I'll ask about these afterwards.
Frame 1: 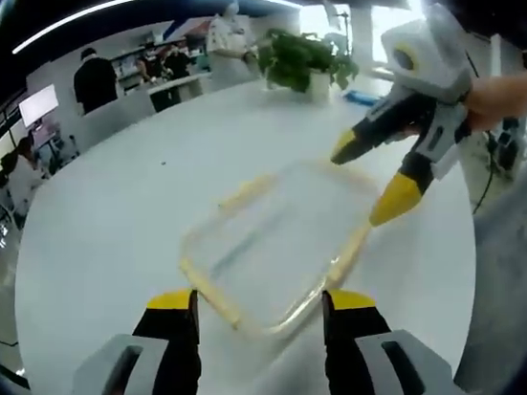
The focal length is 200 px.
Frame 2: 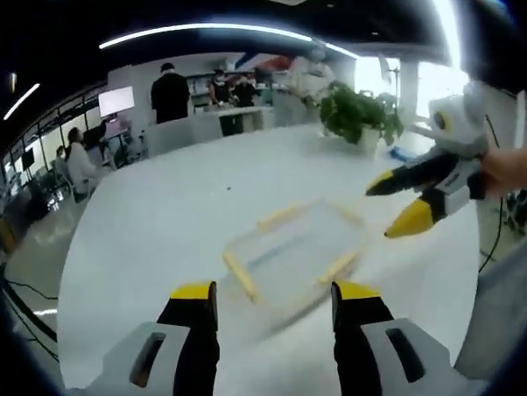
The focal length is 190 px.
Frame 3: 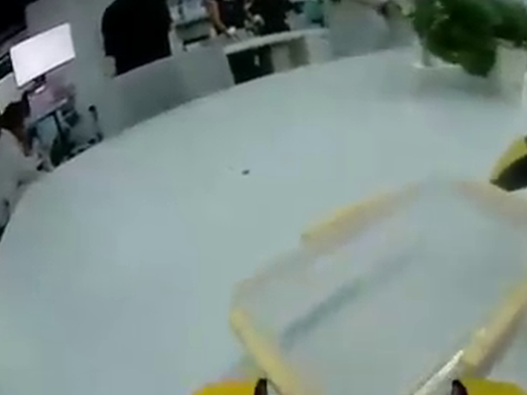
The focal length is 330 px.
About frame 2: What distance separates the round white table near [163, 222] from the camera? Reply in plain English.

Judging by eye, the round white table near [163, 222] is 14.4 inches from the camera.

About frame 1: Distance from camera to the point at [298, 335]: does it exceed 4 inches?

yes

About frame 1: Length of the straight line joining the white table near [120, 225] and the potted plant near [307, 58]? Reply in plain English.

In the real scene, the white table near [120, 225] and the potted plant near [307, 58] are separated by 26.8 inches, point to point.

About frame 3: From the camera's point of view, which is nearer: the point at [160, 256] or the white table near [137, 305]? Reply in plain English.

The point at [160, 256] and the white table near [137, 305] differ in depth, and the closer of them is the white table near [137, 305].

